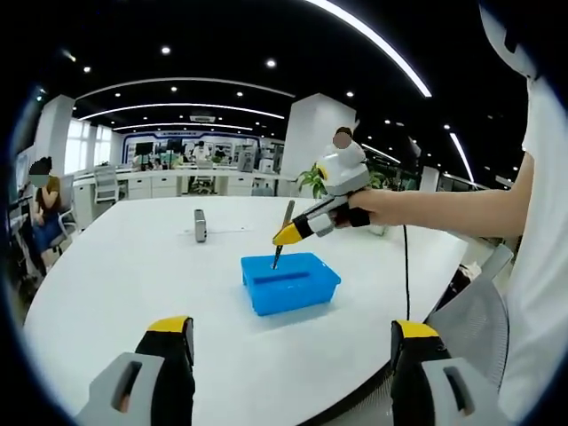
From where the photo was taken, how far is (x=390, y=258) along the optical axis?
58.1 cm

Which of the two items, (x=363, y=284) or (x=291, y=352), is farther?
(x=363, y=284)

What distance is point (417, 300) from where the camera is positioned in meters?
0.366

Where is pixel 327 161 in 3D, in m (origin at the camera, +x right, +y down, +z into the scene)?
(0.048, -0.103, 0.264)

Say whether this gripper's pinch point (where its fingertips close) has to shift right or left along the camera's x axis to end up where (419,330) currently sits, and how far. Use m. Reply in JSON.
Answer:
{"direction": "right", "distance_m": 0.066}

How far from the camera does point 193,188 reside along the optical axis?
436.7 centimetres

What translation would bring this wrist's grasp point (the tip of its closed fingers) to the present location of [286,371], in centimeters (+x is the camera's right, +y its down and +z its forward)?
(-1.5, 12.6, 7.8)

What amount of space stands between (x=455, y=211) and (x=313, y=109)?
3.347 meters

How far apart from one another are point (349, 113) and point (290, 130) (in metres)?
1.242

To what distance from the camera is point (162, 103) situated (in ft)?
9.309

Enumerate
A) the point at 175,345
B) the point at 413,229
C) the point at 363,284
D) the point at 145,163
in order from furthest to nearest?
the point at 145,163, the point at 413,229, the point at 363,284, the point at 175,345

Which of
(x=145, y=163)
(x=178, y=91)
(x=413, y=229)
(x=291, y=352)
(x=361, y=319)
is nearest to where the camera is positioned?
(x=291, y=352)

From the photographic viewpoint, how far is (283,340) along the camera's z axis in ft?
0.803

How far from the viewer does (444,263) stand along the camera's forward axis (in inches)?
23.52

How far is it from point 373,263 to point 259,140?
5.228 m

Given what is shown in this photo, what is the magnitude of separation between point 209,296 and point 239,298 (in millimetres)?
55

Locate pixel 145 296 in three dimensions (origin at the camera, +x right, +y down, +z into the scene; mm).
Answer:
(-276, 124, 247)

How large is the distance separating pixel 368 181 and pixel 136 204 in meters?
1.042

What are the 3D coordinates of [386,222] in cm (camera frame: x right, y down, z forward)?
(13.9, -1.1, 26.1)

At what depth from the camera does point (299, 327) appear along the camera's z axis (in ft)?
0.898

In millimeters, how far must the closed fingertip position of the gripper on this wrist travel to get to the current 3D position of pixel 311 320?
204

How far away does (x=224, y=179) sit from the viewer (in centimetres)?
285.1

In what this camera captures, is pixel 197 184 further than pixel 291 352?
Yes

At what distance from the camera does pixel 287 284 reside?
14.92 inches

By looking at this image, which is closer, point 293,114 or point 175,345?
point 175,345

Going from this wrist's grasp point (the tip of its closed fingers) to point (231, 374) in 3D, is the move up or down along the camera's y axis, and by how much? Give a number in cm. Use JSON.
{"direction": "down", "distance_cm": 12.3}

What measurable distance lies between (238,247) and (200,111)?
5.599 m
